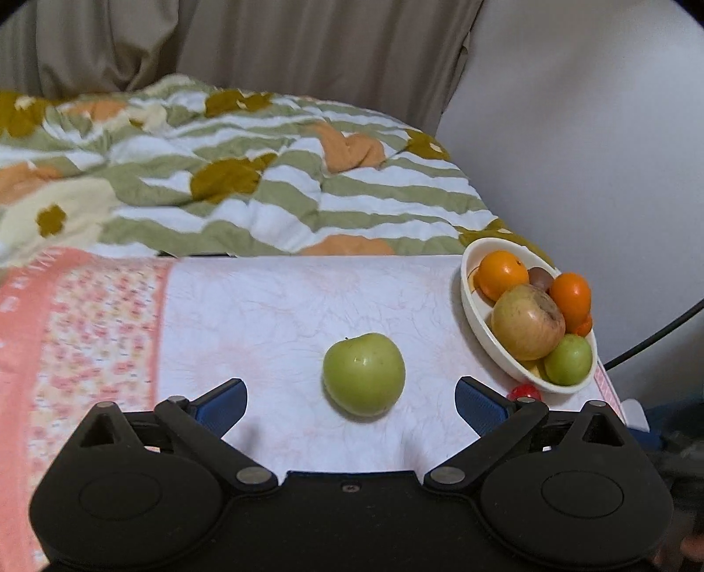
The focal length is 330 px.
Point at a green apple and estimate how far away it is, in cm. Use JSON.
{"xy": [365, 368], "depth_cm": 19.9}
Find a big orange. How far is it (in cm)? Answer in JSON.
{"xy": [502, 271], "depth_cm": 30.7}
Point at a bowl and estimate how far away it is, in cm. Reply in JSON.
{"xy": [470, 263], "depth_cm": 33.3}
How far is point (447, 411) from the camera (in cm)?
24.8
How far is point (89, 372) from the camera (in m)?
0.177
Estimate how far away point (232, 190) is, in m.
0.581
